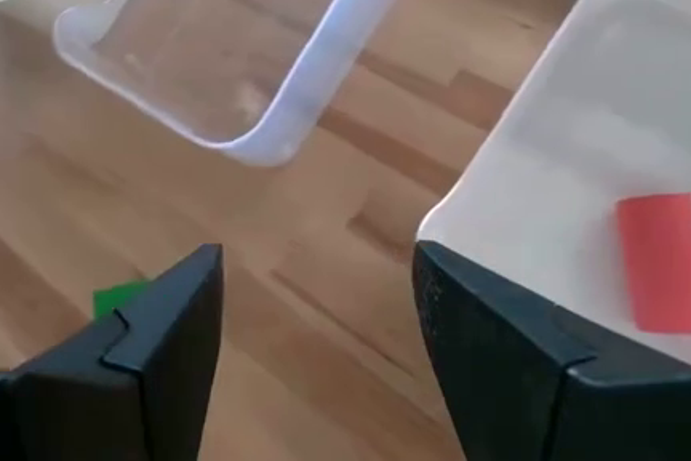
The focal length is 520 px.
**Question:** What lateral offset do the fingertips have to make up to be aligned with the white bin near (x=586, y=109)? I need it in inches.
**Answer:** 6.1 inches to the right

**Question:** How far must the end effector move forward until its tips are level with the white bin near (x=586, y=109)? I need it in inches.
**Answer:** 6.8 inches

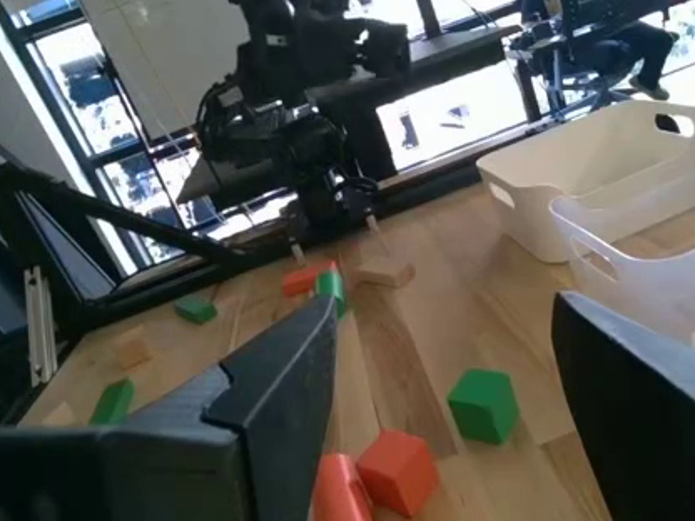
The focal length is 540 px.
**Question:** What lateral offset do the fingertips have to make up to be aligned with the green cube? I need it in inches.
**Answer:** 1.6 inches to the right

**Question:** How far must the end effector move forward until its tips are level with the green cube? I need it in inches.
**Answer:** 6.3 inches

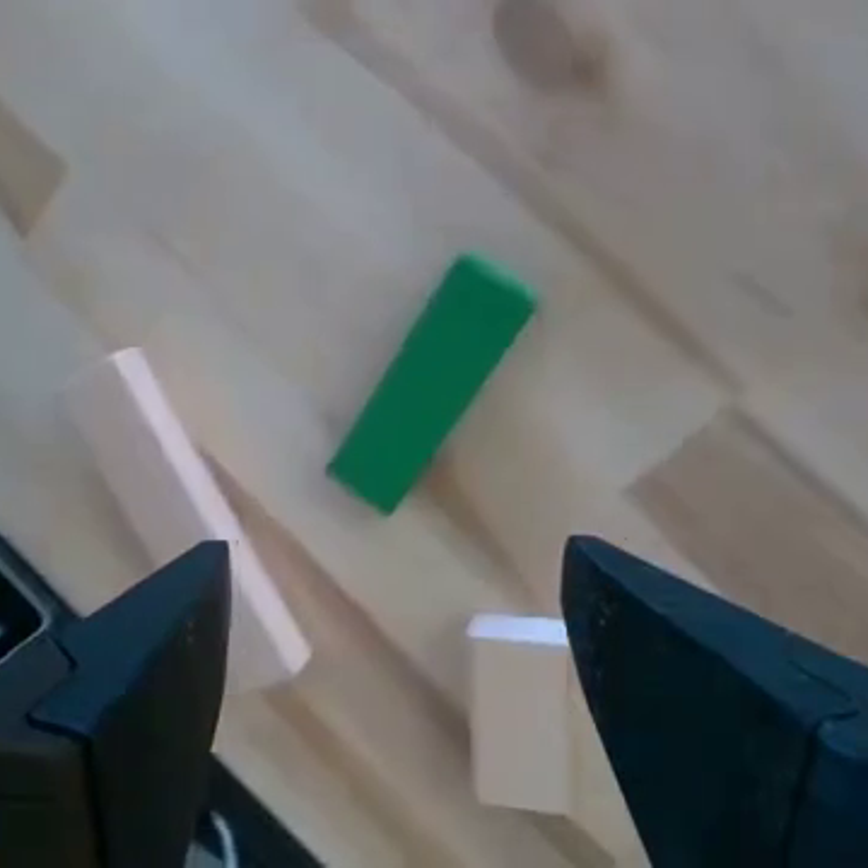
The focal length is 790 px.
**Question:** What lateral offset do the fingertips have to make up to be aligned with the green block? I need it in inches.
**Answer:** 0.7 inches to the right

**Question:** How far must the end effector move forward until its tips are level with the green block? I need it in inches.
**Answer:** 4.4 inches

